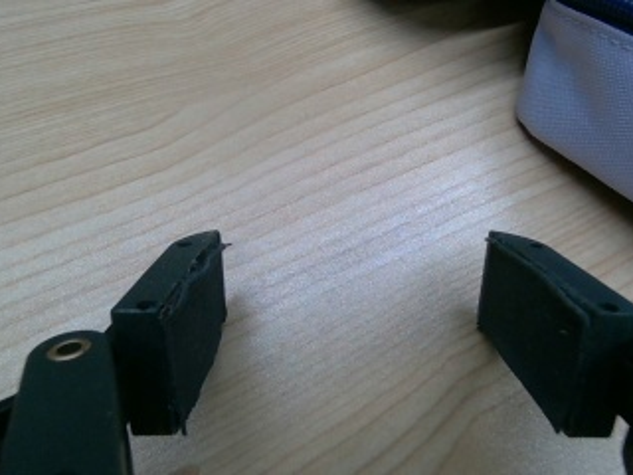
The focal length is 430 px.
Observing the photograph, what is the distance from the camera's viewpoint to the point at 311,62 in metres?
0.154

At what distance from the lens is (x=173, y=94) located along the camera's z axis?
146mm

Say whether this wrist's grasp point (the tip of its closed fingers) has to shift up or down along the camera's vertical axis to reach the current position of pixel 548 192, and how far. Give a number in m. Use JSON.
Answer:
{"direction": "up", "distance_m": 0.021}

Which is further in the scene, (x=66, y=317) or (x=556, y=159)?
(x=556, y=159)

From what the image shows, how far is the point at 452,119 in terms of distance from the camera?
0.141 m

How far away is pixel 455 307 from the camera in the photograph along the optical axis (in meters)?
0.108

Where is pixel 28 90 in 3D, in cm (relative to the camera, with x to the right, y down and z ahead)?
(-10.0, -5.1, 14.7)

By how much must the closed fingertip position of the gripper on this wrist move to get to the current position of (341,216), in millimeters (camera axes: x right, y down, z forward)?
(-1, -13, 8)

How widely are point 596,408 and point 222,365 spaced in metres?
0.074

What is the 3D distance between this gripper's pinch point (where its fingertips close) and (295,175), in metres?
0.034

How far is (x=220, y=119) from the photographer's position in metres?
0.140

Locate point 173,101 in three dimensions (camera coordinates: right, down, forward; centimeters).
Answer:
(-4.8, -4.6, 14.4)

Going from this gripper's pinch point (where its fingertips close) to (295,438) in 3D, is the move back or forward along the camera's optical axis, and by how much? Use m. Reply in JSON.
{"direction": "back", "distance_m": 0.021}

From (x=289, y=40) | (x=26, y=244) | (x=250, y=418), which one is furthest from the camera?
(x=289, y=40)

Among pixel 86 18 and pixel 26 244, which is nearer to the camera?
pixel 26 244

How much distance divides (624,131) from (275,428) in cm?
11.2

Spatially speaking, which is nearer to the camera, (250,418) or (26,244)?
(250,418)

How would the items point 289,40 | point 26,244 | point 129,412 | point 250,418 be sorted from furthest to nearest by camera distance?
point 289,40 → point 26,244 → point 250,418 → point 129,412

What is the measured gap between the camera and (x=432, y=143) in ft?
0.445

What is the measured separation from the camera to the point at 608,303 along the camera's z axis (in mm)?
61

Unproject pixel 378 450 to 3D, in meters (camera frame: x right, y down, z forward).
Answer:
(0.013, 0.045, 0.092)

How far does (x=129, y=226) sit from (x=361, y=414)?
7.9 cm

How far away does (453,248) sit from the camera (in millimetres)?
117

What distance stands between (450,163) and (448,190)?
0.011 m

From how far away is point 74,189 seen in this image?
12.6 centimetres

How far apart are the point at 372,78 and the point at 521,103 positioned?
0.049 metres
